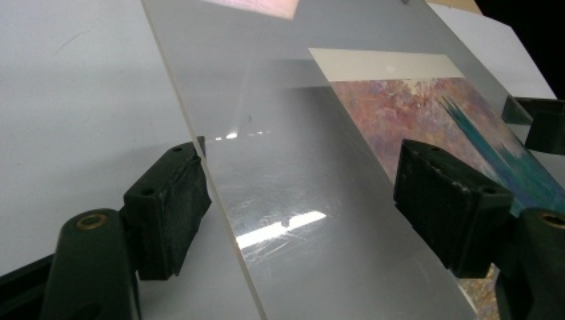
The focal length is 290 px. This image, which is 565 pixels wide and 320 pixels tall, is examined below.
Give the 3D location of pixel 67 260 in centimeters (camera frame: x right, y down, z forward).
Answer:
(-4.0, 1.9, 5.3)

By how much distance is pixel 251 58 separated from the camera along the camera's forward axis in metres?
0.15

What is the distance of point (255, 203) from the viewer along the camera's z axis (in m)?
0.12

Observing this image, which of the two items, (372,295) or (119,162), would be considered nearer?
(119,162)

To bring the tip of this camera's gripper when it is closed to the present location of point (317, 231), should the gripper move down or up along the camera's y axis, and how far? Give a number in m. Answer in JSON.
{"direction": "down", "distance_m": 0.026}

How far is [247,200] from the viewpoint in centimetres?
12.3

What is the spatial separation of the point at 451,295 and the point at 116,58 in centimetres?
20.2

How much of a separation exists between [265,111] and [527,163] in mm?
154

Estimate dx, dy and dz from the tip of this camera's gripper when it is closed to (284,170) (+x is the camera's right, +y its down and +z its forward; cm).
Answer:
(-0.9, -0.3, 2.4)

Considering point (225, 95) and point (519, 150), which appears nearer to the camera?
point (225, 95)

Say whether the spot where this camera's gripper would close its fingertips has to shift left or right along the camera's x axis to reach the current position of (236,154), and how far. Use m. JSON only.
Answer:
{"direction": "left", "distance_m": 0.030}

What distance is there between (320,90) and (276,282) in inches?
4.28

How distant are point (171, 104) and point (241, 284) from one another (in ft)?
0.26

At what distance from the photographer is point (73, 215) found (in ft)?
0.30

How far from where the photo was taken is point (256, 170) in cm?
13.1

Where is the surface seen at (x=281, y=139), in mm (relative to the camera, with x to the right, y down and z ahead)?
(0, -10, 144)

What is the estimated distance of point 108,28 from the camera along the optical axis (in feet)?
0.40

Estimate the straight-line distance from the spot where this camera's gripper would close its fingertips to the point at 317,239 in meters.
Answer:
0.04

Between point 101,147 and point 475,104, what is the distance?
0.20 m

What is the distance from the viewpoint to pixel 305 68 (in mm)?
171

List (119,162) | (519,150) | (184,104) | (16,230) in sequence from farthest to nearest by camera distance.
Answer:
(519,150) → (184,104) → (119,162) → (16,230)

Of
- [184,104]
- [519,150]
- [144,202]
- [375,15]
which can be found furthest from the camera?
[375,15]

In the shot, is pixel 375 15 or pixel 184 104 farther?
pixel 375 15

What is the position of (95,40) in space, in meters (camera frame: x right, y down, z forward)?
(-0.076, -0.049, 0.117)

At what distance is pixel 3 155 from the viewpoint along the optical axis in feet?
0.29

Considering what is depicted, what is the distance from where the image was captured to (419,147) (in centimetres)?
9.2

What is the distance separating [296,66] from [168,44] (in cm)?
7.0
